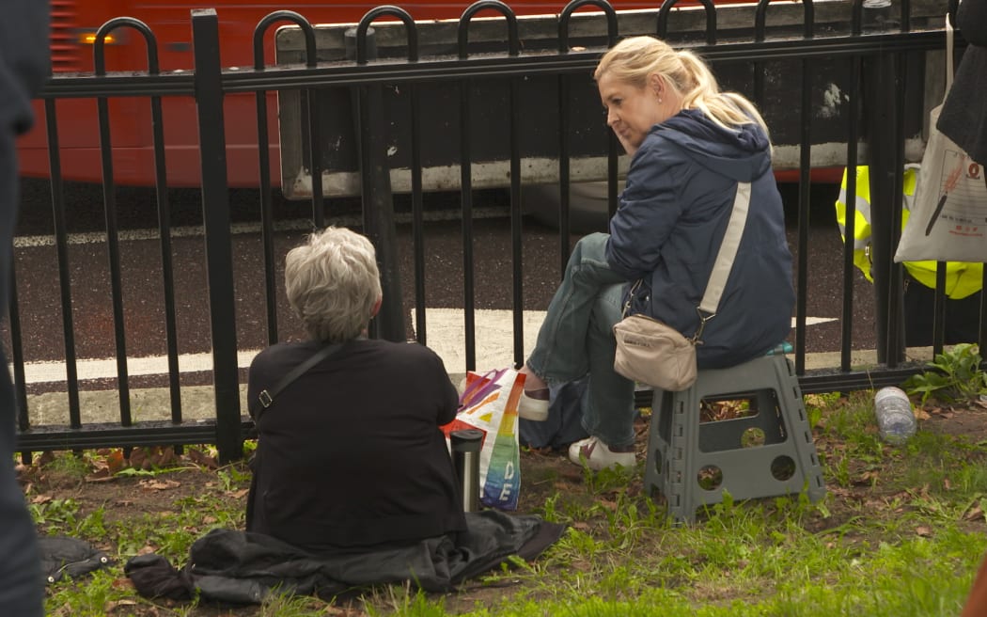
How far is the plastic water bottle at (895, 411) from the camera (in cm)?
967.2
